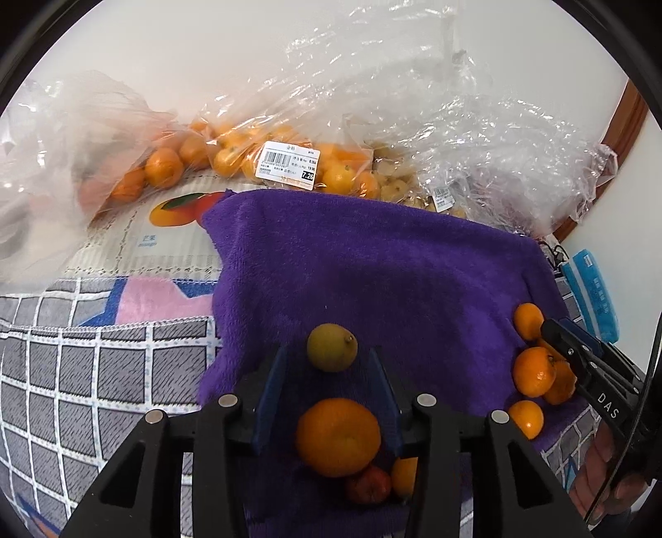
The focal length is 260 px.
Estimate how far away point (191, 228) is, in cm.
17.6
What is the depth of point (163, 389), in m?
0.110
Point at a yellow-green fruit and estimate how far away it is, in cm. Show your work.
Pixel: (332, 347)
Edges: (306, 347), (357, 347)
Span in pixels = 357 − 306 = 51 px
True span ≈ 2.6 cm
Depth = focal length × true span / span in pixels = 260 × 2.6 / 51 = 13.3 cm
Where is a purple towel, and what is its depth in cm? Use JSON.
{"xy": [372, 265], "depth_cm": 18.8}
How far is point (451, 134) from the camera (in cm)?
20.1
